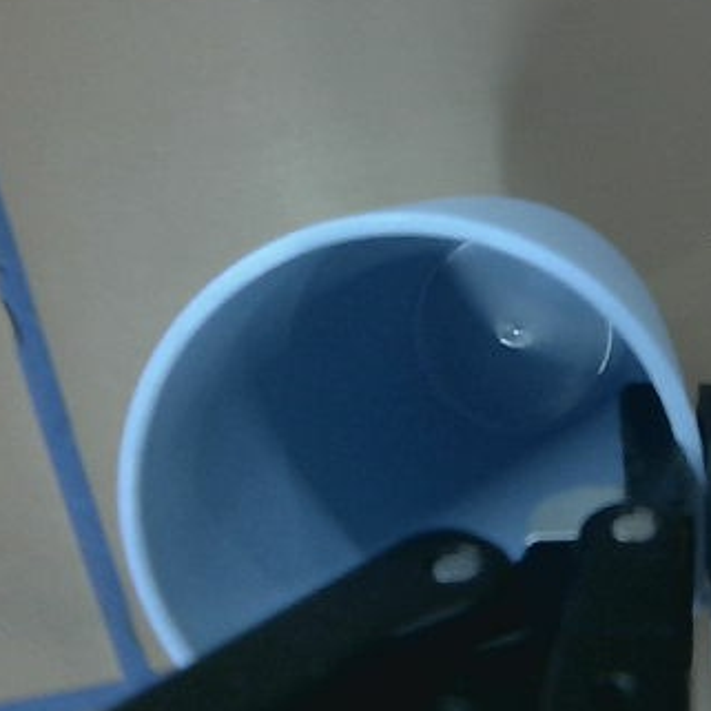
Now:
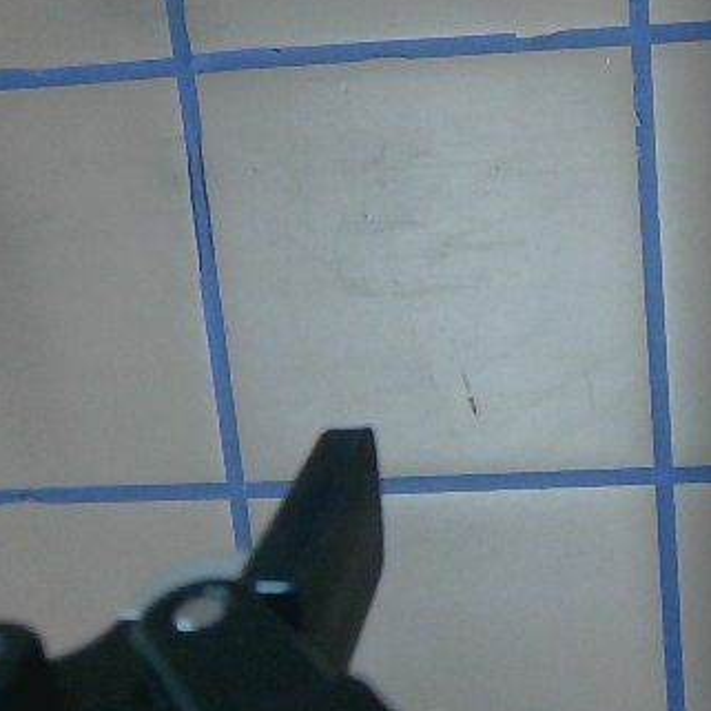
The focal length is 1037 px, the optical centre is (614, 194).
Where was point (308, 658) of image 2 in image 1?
on the gripper
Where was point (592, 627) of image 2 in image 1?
out of view
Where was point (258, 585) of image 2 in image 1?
on the gripper
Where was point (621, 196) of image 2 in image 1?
out of view
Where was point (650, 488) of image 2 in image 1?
out of view
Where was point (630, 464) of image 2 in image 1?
out of view
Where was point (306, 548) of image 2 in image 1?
on the gripper
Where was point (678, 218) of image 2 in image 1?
out of view
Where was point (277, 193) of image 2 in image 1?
out of view
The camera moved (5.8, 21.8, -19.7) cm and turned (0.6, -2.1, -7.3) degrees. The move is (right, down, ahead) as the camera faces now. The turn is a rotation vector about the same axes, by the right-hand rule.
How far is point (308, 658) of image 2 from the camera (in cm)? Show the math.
In image 1: it moves with the camera, so can't triangulate
Estimated depth: about 8.7 cm
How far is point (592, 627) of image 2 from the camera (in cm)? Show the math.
In image 1: out of view, so can't triangulate
Estimated depth: about 59.5 cm
